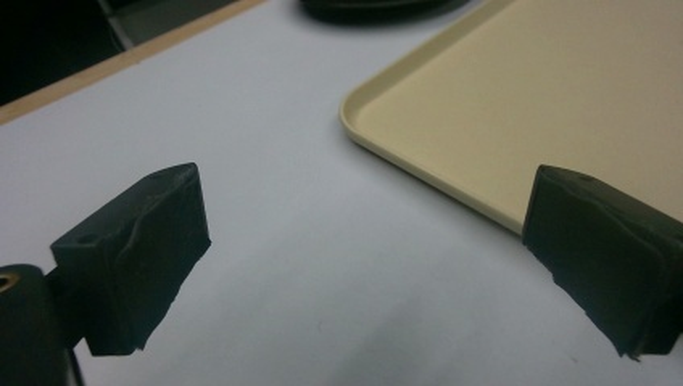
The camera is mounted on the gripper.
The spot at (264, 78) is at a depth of 11.3 inches.
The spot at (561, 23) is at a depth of 11.6 inches.
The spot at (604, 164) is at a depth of 7.1 inches.
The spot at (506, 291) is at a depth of 5.8 inches.
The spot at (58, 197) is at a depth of 8.9 inches.
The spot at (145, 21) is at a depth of 54.2 inches.
